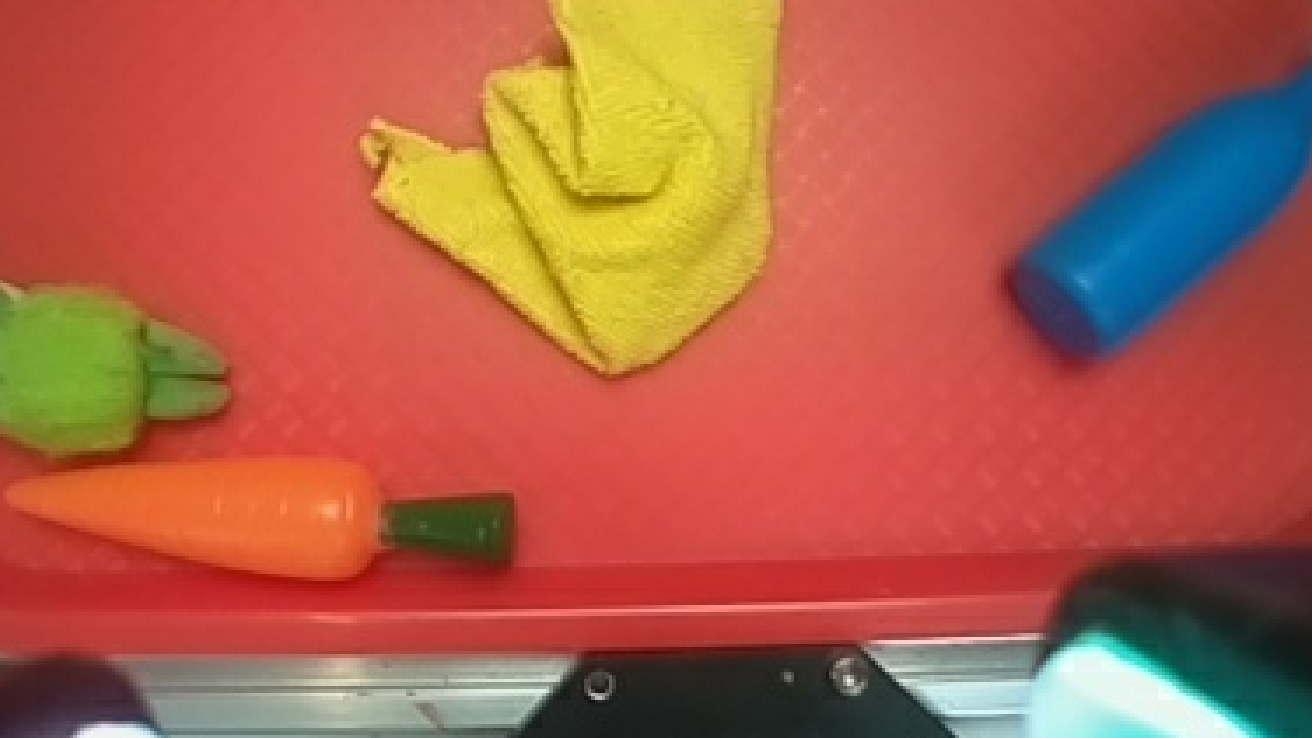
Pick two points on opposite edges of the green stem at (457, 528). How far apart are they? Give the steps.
Actual size ~ 3.2 cm
Endpoints: (383, 528), (512, 528)
Apparent size = 512 - 383 = 129 px
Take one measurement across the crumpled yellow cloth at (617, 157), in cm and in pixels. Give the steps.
Actual size ~ 9.9 cm
Endpoints: (479, 277), (778, 19)
Apparent size = sqrt((778 - 479)**2 + (277 - 19)**2) = 395 px
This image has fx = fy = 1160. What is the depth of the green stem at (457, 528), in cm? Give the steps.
Depth = focal length * actual size / apparent size = 1160 * 3.2 / 129 = 28.8 cm
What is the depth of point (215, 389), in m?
0.285
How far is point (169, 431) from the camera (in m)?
0.291
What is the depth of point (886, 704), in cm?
27.2
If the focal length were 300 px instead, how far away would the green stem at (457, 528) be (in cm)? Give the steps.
Depth = focal length * actual size / apparent size = 300 * 3.2 / 129 = 7.4 cm
